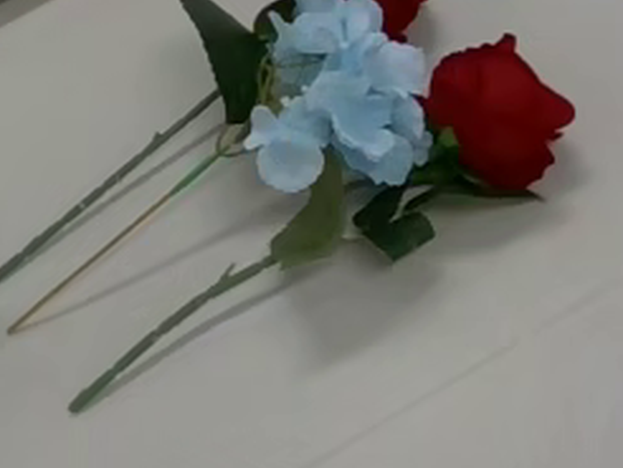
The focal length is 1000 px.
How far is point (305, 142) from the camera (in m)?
0.493
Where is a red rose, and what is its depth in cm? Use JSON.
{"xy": [502, 122], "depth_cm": 51.0}
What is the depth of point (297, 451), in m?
0.481
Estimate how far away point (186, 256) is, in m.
0.579
